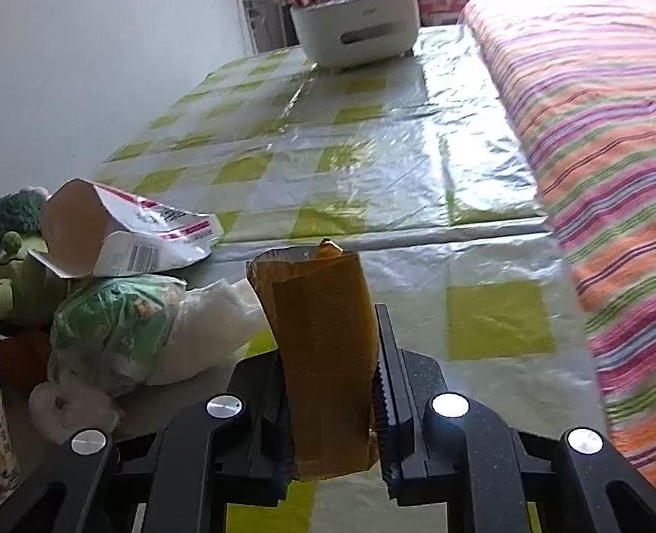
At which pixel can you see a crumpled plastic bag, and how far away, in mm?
(121, 327), 202 mm

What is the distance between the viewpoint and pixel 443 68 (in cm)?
58.2

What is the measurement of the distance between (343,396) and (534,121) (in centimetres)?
47.0

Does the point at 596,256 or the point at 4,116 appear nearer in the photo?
the point at 596,256

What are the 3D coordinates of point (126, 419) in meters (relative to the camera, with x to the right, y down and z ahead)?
(-0.113, 0.089, 0.223)

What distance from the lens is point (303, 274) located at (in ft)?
0.272

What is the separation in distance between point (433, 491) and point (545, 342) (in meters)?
0.166

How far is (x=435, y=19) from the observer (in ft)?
6.181

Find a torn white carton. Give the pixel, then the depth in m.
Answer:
(129, 234), 0.214 m

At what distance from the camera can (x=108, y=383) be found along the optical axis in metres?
0.209

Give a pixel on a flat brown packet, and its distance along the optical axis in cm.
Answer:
(322, 356), 8.4 cm

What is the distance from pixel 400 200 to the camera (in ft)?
1.117

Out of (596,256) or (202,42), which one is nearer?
(596,256)

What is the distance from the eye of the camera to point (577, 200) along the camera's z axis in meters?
0.323

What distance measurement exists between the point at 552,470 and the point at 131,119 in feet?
3.390

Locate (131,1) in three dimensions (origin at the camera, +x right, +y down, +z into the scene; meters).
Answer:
(-0.479, -0.617, 0.840)

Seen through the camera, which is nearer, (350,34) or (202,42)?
(350,34)

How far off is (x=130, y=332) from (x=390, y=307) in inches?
5.67

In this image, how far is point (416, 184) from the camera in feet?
1.158

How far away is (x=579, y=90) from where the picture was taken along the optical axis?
0.431 m
